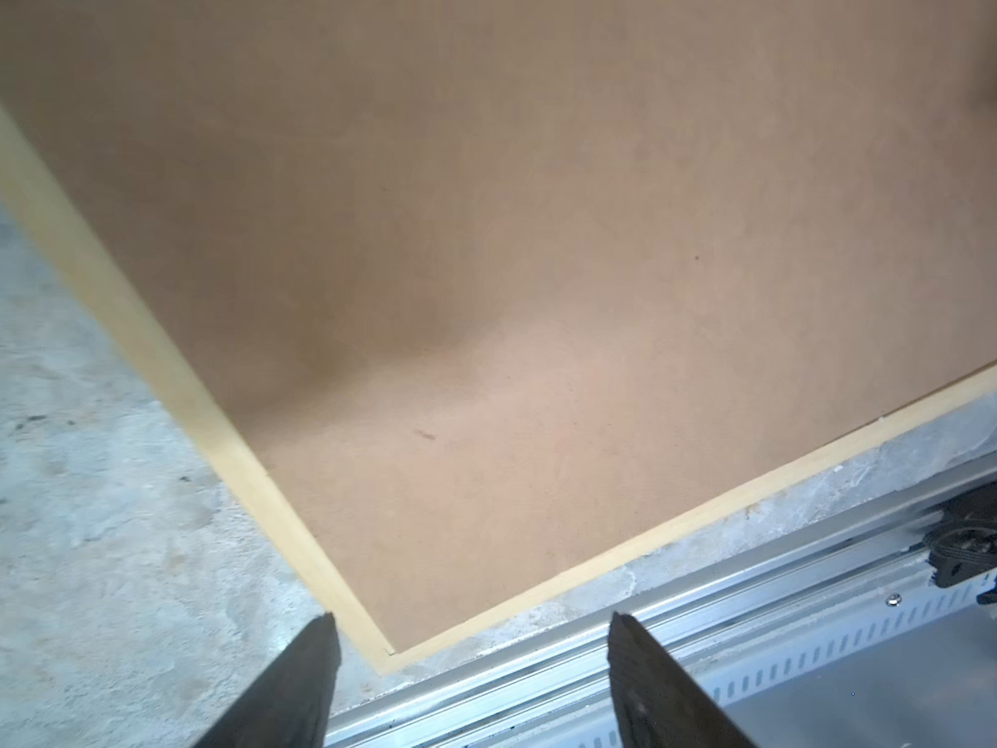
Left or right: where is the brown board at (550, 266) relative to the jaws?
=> Right.
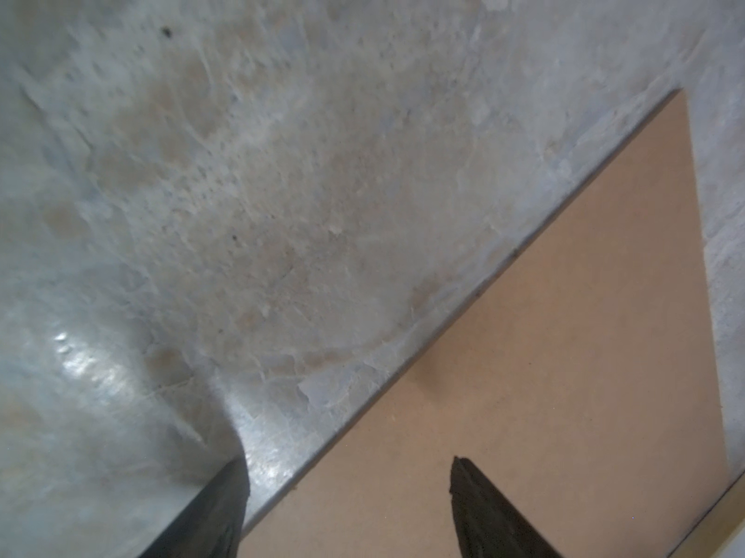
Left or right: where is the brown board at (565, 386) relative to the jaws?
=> Right.
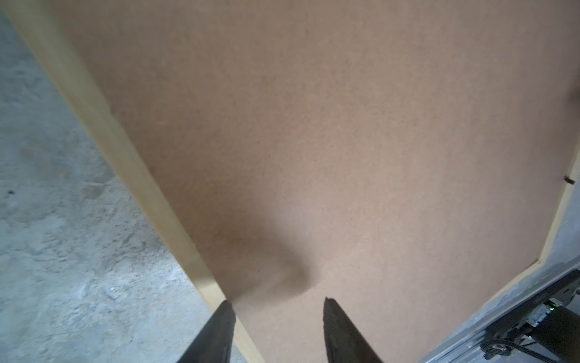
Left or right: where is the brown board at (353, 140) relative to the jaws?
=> Right.
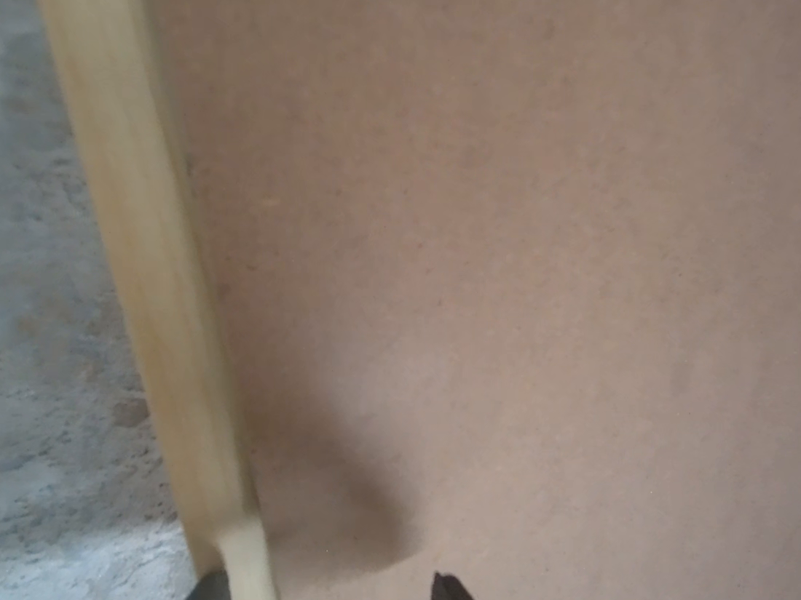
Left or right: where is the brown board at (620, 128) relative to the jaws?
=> Right.
